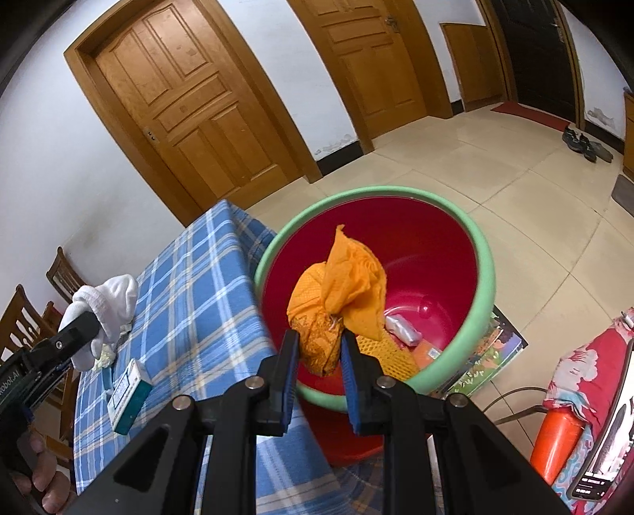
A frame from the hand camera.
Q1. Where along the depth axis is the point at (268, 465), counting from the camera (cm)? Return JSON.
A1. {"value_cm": 11.4}

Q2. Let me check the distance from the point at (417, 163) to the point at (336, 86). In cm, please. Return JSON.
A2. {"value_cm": 71.4}

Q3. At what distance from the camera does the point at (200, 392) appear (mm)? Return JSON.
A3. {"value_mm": 171}

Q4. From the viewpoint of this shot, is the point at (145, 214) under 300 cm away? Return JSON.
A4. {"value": true}

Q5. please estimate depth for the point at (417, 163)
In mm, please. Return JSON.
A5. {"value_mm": 1252}

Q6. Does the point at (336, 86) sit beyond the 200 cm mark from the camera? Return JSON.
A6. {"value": false}

